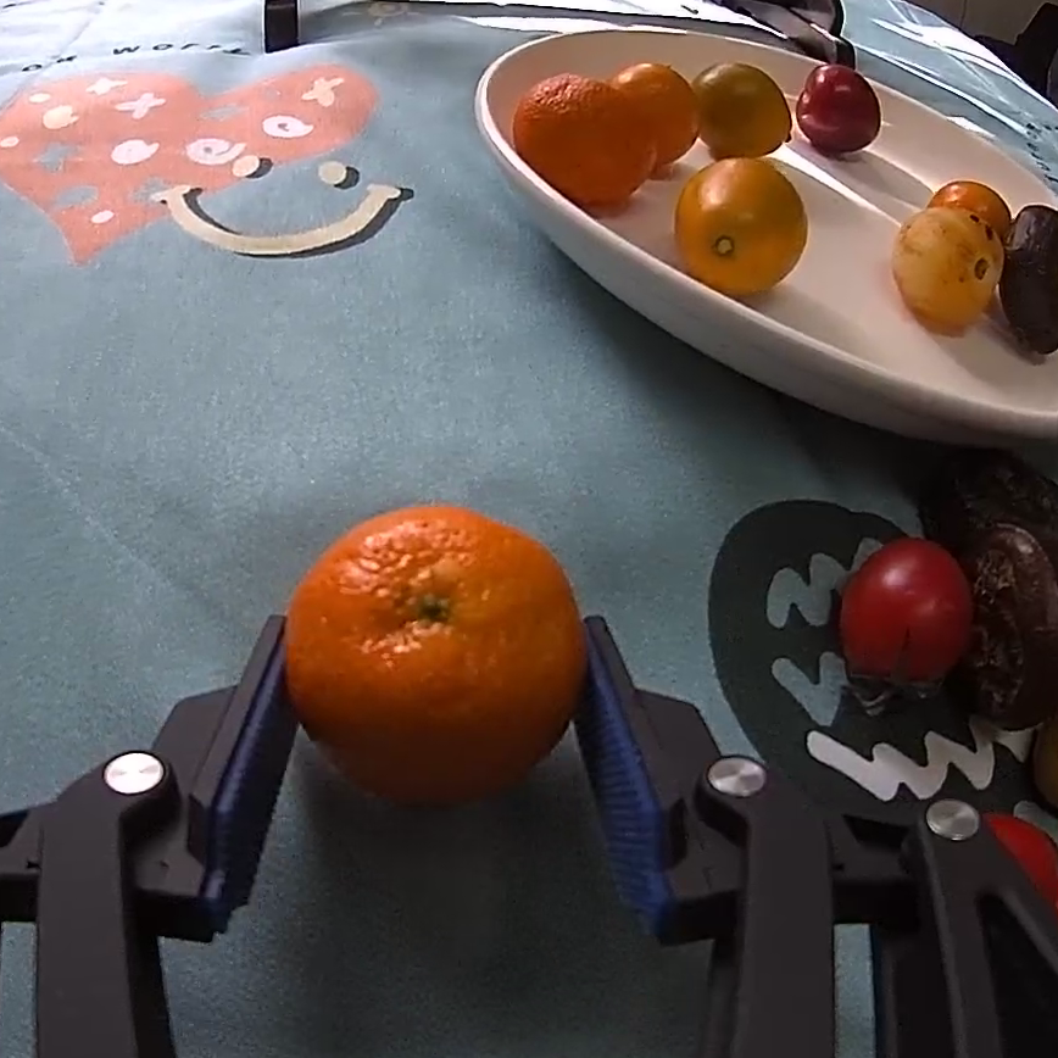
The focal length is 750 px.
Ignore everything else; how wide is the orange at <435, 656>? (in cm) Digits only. 4.2
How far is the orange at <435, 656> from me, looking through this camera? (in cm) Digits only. 9.3
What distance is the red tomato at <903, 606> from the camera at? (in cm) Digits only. 12.0
